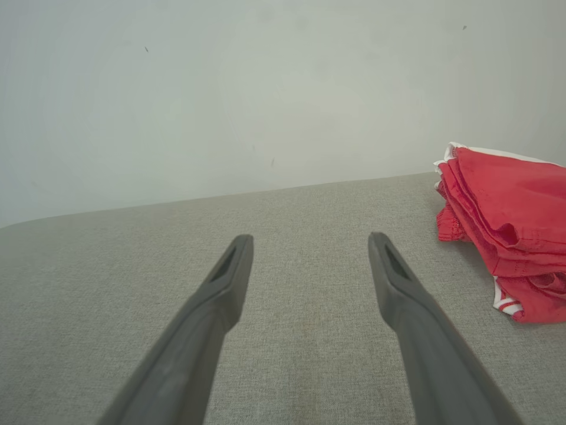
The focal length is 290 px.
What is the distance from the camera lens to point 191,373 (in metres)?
0.062

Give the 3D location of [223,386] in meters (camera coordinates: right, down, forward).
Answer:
(-0.043, 0.125, 0.206)

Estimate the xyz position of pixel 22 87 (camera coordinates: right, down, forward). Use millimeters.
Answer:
(-536, -257, 661)

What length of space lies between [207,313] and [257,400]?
0.506 feet

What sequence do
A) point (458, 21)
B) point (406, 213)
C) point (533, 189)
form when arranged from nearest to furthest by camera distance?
point (533, 189) < point (406, 213) < point (458, 21)

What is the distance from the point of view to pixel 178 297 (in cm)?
29.2

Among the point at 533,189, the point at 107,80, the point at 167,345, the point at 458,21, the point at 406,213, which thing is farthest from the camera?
the point at 107,80

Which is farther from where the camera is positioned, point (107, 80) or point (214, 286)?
point (107, 80)

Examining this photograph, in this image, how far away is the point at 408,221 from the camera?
0.325 metres

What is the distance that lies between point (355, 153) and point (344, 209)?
0.282 metres

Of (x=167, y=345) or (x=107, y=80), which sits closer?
(x=167, y=345)

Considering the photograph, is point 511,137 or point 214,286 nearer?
point 214,286

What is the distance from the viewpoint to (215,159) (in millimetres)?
674

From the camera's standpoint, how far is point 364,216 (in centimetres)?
35.3

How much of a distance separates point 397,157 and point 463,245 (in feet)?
1.242

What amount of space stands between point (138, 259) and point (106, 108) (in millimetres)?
438

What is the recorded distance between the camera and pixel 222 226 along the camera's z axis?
1.329 ft

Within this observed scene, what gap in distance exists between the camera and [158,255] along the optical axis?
1.199 feet

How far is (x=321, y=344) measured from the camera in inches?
8.42

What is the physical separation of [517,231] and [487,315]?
0.068m

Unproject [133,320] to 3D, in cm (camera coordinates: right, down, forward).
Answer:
(-13.8, 10.1, 27.9)

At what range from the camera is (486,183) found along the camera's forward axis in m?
0.255

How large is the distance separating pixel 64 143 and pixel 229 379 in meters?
0.716
